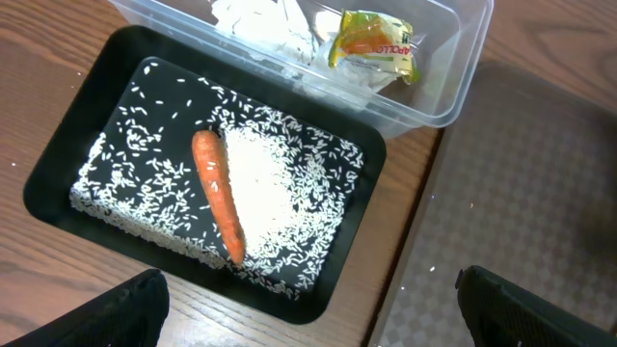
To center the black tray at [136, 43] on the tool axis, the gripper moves 7 inches to the left and 2 inches up.
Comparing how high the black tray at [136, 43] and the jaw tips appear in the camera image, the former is higher.
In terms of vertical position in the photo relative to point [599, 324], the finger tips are further up.
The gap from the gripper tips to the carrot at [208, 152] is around 9 inches.
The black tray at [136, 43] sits 12 inches from the gripper's fingertips.
